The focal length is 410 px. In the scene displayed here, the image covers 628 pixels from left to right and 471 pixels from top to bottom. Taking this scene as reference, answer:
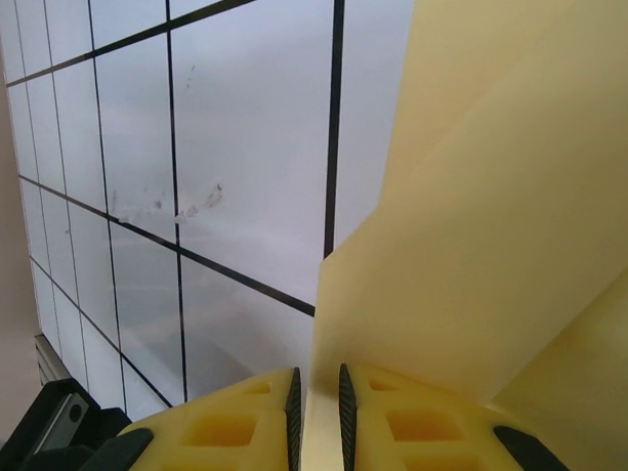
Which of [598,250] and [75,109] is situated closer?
[598,250]

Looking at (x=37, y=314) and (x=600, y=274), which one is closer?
(x=600, y=274)

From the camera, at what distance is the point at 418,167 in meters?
0.095

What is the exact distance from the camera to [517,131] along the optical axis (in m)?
0.077

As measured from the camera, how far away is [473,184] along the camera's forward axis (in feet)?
0.279

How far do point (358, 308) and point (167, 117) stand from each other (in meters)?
0.131

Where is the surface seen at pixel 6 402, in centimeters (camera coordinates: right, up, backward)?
(-42.5, -23.2, -55.1)

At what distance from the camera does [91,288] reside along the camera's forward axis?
31.9 centimetres

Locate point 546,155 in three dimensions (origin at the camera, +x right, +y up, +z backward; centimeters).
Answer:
(4.3, 1.5, -7.4)

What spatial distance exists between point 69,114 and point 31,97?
0.407 feet

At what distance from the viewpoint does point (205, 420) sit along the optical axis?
0.229 ft

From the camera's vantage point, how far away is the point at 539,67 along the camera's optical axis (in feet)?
0.246

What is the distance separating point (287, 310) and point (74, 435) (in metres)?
0.092

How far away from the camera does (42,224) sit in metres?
0.423

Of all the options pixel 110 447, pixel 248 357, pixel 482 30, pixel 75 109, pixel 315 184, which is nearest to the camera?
pixel 110 447

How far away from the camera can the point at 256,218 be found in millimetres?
147

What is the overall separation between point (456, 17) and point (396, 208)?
0.143 ft

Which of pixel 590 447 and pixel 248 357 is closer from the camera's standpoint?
pixel 590 447

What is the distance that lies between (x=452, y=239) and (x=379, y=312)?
30 millimetres

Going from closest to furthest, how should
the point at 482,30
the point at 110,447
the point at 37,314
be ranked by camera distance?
the point at 110,447 → the point at 482,30 → the point at 37,314

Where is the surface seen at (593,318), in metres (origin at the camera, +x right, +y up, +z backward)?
(0.052, -0.015, -0.074)

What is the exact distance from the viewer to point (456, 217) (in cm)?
8.8

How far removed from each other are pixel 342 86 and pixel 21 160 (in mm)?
486
